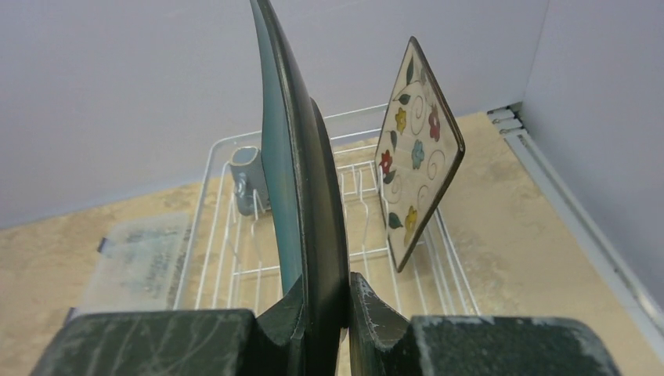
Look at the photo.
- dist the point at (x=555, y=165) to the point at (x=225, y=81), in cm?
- 55.6cm.
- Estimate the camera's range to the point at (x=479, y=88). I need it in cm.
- 59.9cm.
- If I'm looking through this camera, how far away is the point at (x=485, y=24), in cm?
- 51.1cm.
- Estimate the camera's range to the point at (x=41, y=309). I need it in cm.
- 54.1cm.
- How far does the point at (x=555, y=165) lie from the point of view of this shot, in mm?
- 562mm.
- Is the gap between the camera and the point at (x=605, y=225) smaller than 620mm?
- Yes.
